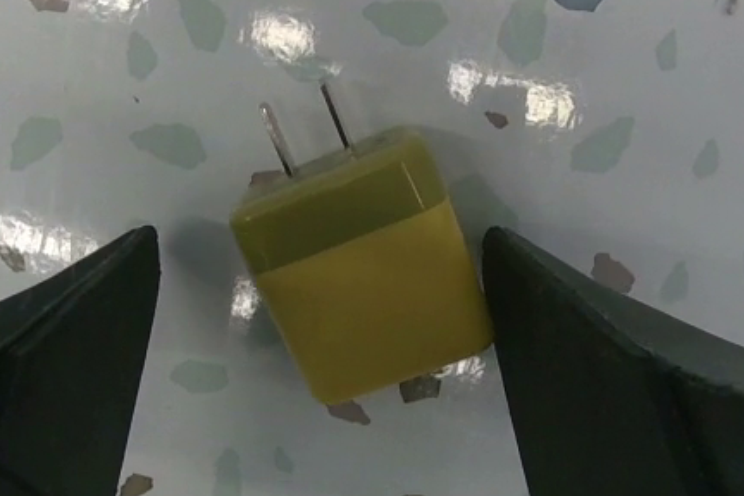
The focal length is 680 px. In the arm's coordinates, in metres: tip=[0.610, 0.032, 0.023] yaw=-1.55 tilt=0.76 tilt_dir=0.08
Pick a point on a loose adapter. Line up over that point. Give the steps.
Loose adapter: at (362, 279)
Going straight down, the gripper lands at: (318, 241)
Gap right in the image ≈ 0.010 m
Gap up in the image ≈ -0.003 m
Image right, in the arm's axes = (cos(yaw), sin(yaw)) = (cos(-1.55), sin(-1.55)) = (0.021, -1.000)
Image up, in the arm's axes = (-sin(yaw), cos(yaw)) = (1.000, 0.021)
Move = gap right * image right + gap up * image up = 0.010 * (0.021, -1.000) + (-0.003) * (1.000, 0.021) = (-0.003, -0.010) m
New position = tip + move = (0.610, 0.032) + (-0.003, -0.010) = (0.607, 0.022) m
Distance to move = sqrt((-0.003)^2 + (-0.010)^2) = 0.010 m
Lined up already (within 0.02 m)? 0.010 < 0.02, so yes
